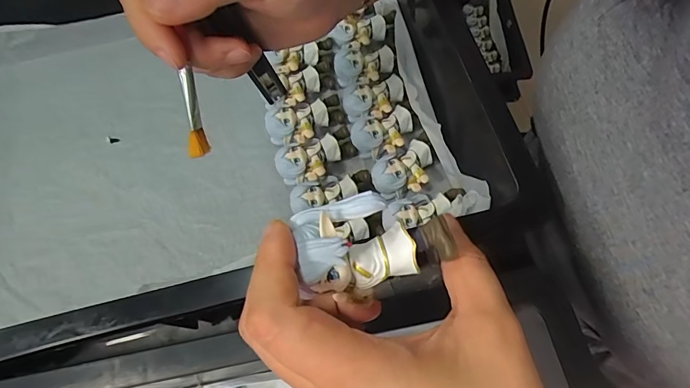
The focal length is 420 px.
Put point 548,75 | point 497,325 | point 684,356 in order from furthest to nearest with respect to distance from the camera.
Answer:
point 548,75
point 684,356
point 497,325

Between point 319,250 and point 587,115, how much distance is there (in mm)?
180

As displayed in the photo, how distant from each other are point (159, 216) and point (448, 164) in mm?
229

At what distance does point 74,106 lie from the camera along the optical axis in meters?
0.372

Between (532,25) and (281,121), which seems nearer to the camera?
(281,121)

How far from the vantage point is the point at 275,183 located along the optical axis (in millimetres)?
345

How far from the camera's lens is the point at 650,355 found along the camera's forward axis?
203mm

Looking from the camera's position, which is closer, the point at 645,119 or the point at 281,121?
the point at 645,119

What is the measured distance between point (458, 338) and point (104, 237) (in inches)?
11.59

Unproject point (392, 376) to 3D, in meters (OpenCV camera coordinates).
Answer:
(0.014, 0.055, 0.128)

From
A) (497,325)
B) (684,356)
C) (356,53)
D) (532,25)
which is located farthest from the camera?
(532,25)

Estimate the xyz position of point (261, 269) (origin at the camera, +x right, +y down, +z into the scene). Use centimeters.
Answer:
(-2.7, 2.4, 13.8)

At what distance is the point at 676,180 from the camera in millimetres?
197

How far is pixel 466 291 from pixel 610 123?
0.145m

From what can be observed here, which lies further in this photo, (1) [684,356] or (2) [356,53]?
(2) [356,53]

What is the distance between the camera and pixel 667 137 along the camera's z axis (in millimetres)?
200

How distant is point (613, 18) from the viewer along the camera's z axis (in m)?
0.220

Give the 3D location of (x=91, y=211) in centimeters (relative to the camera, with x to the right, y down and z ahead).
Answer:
(-20.3, 1.4, 33.9)

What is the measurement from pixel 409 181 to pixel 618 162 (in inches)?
5.52

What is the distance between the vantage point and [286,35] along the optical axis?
23.2 centimetres

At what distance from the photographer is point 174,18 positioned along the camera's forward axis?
0.564ft

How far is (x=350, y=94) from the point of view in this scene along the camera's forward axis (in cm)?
34.6
